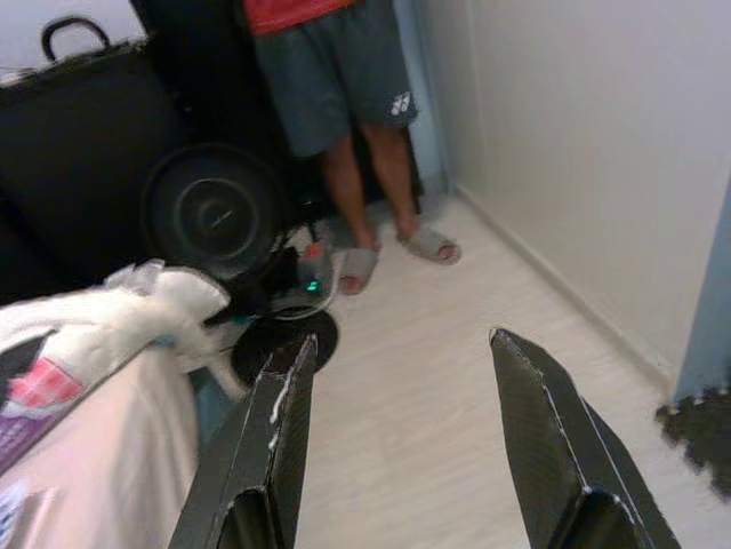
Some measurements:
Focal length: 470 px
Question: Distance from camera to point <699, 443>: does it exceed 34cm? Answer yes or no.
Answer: yes

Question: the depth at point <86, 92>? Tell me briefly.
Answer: Approximately 102.8cm.

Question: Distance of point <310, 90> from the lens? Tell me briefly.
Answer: It's 115.3cm away.

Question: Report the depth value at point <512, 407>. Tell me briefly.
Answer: Roughly 10.0cm from the viewpoint.

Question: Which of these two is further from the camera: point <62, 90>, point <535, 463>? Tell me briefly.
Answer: That would be point <62, 90>.

